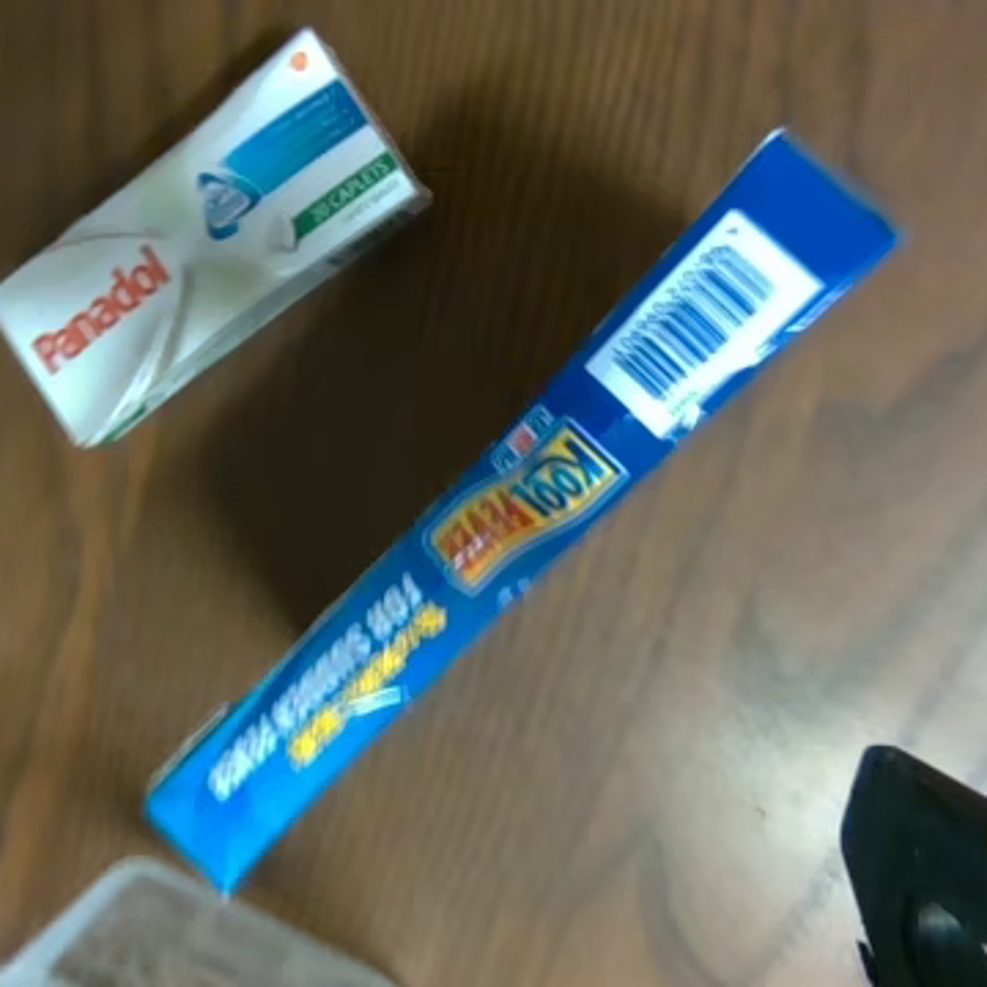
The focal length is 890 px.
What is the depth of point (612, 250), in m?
0.24
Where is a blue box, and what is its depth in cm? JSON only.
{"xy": [782, 245], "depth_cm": 13.7}
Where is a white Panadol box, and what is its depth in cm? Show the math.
Position in the image: (239, 220)
Edges: (28, 370), (368, 114)
Apparent size = sqrt((368 - 28)^2 + (370 - 114)^2) = 426 px
Physical size ≈ 11.8 cm
Distance from the camera = focal length * physical size / apparent size = 890 * 11.8 / 426 = 24.7 cm
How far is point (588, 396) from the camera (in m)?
0.15
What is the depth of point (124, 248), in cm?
23.7
